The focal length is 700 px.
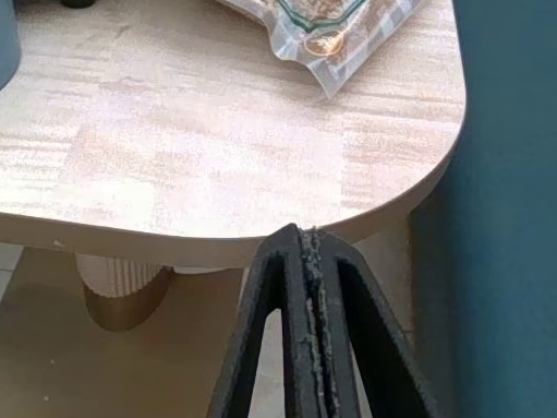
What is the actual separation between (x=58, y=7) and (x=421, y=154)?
232mm

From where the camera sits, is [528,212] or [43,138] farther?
[528,212]

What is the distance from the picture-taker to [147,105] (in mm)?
359

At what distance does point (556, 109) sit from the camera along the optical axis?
0.906 meters

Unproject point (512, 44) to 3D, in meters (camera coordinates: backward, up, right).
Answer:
(-1.017, 0.226, 0.325)

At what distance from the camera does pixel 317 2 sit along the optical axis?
37.6 centimetres

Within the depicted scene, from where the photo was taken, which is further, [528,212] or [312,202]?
[528,212]

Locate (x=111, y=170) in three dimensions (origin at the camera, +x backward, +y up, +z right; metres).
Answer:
(-0.321, 0.017, -0.077)

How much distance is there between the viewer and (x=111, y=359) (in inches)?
39.97

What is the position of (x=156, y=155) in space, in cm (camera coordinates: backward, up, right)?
(-33.1, 2.5, -5.8)

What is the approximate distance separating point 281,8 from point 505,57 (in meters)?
0.693

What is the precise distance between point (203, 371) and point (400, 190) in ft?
2.481

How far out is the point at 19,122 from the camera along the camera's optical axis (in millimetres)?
340

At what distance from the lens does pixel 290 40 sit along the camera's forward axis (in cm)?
36.9

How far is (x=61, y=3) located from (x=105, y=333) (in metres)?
0.710

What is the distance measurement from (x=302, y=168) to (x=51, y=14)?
19.0 centimetres

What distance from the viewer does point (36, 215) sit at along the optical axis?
29.4cm

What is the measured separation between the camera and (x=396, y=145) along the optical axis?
350 mm

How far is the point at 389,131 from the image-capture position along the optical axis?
0.357 meters

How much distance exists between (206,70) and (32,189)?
12.4cm
